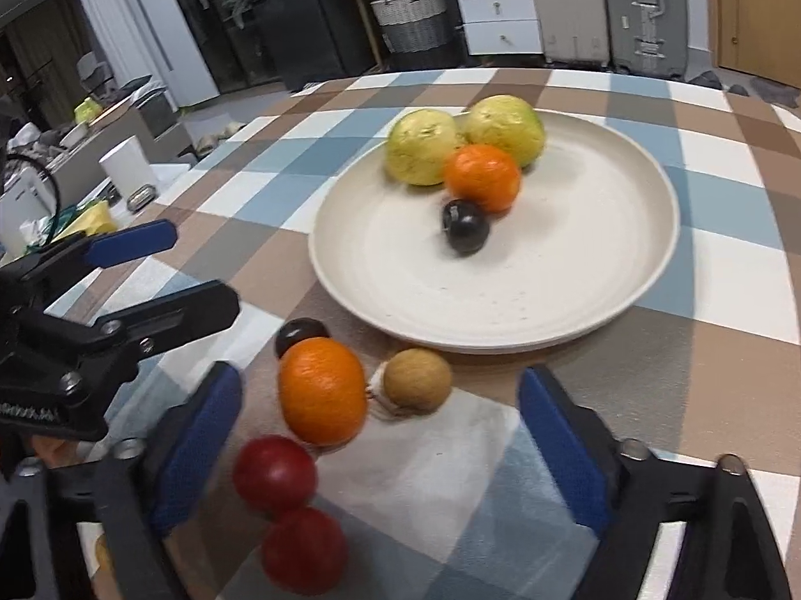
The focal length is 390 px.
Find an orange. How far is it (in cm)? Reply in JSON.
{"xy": [322, 390], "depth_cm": 12.7}
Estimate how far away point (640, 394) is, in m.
0.122
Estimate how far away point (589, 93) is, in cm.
30.5
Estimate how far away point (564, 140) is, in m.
0.232
